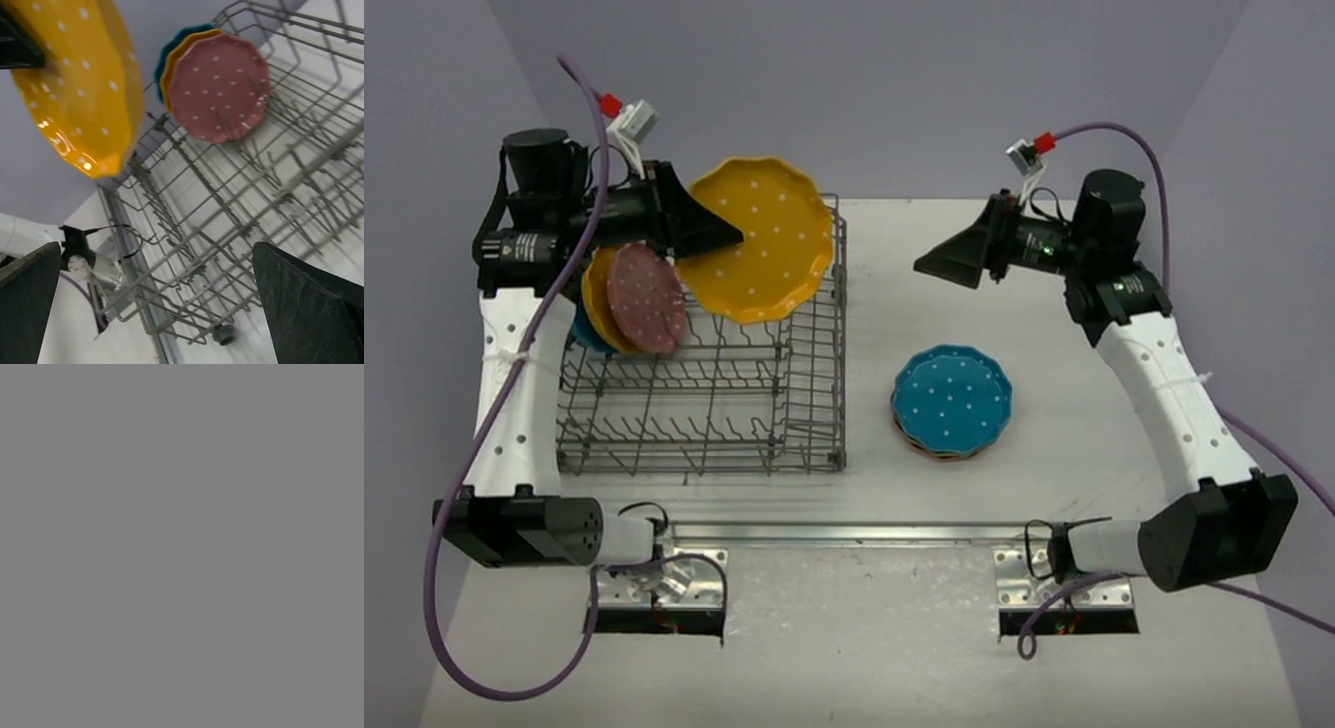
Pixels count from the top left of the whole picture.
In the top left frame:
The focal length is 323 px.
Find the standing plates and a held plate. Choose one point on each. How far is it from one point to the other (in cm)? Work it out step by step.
Standing plates: at (220, 86), depth ≈ 59.6 cm
Held plate: at (78, 78), depth ≈ 25.7 cm
Offset across the image ≈ 21.0 cm
Depth offset = 59.6 - 25.7 = 33.9 cm
Straight-line distance = sqrt(offset across the image^2 + depth offset^2) = sqrt(21.0^2 + 33.9^2) = 39.9 cm
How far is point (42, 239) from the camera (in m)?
0.571
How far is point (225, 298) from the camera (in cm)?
50.6
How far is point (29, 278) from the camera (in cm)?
11.4
